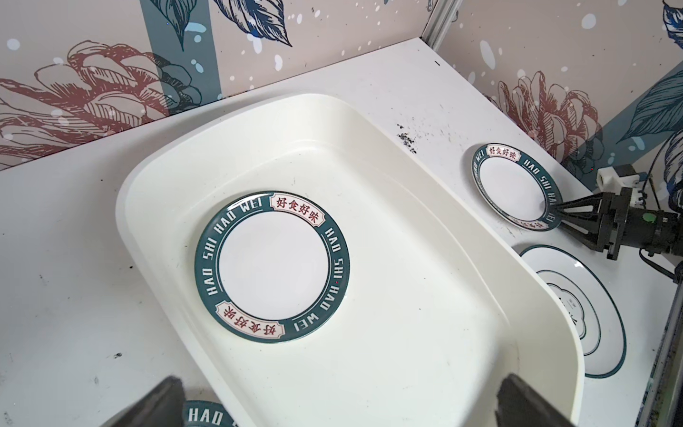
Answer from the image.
The camera is separated from pixel column 318, row 330 by 15 in.
The camera is separated from pixel column 448, row 98 by 27 in.
The camera is separated from pixel column 72, row 390 by 12 in.
The camera is separated from pixel column 610, row 76 by 23 in.
The camera is separated from pixel column 249, row 13 by 18 in.
The camera is separated from pixel column 484, row 98 by 28 in.
